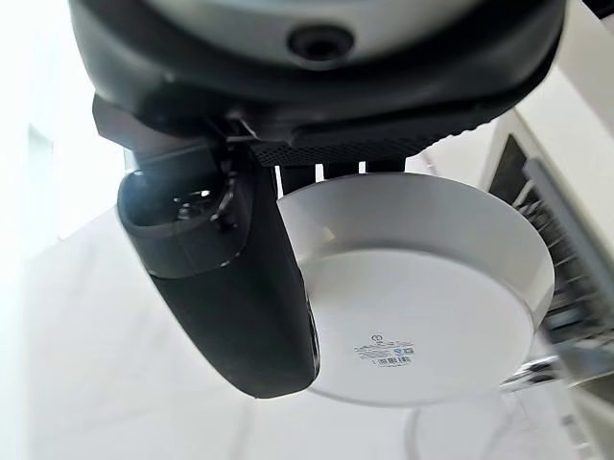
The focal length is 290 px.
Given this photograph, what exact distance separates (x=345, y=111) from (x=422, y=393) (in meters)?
0.192

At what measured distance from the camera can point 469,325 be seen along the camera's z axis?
0.446ft

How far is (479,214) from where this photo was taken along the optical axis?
0.124 m

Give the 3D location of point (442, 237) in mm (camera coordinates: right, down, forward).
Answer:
(56, -1, 119)

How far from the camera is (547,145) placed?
0.181 metres

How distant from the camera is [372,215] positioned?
11.9 centimetres

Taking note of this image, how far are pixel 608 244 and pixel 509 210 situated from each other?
9.6cm

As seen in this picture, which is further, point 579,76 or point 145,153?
point 579,76

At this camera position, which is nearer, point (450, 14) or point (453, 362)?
point (450, 14)

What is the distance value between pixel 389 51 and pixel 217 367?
84 millimetres

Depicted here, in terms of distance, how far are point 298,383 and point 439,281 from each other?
73 mm

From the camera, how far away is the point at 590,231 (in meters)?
0.174

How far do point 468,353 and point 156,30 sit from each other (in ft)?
0.582

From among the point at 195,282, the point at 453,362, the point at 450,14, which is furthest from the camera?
the point at 453,362

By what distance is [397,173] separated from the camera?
121 mm

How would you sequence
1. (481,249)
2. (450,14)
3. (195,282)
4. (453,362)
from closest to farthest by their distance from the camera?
(450,14)
(195,282)
(481,249)
(453,362)

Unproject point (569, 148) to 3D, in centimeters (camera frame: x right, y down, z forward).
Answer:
(15.5, -5.4, 16.9)

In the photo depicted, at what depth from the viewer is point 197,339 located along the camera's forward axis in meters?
0.073

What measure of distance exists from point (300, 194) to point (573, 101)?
17.4cm

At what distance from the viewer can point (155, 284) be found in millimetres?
62

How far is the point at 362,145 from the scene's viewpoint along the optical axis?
74 mm

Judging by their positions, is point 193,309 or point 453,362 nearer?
point 193,309

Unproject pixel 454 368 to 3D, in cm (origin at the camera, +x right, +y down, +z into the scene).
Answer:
(8.3, 7.3, 16.2)
